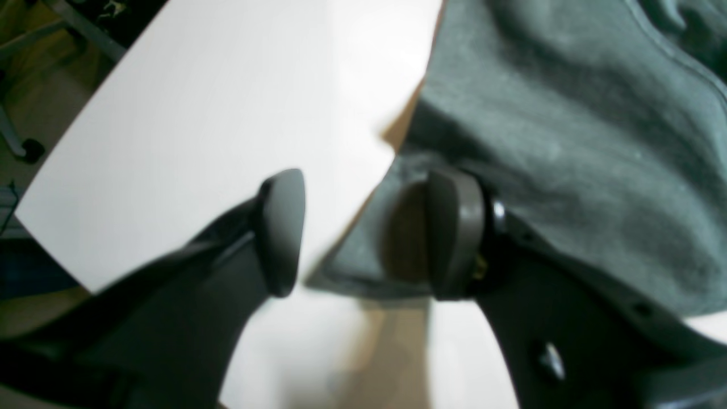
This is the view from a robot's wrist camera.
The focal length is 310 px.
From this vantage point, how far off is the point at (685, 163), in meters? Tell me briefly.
The point at (685, 163) lies at roughly 0.110 meters from the camera.
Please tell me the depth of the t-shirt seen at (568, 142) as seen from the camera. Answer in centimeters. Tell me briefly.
Measured from the camera, the t-shirt seen at (568, 142) is 11.4 centimeters away.
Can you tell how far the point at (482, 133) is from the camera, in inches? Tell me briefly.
Along the camera's viewing axis, the point at (482, 133) is 4.5 inches out.
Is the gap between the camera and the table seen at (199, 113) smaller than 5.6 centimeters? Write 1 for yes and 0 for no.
0
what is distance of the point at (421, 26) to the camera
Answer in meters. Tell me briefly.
Seen from the camera, the point at (421, 26) lies at a depth of 0.133 meters.
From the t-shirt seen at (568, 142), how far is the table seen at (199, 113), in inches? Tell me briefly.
The t-shirt seen at (568, 142) and the table seen at (199, 113) are 5.8 inches apart.
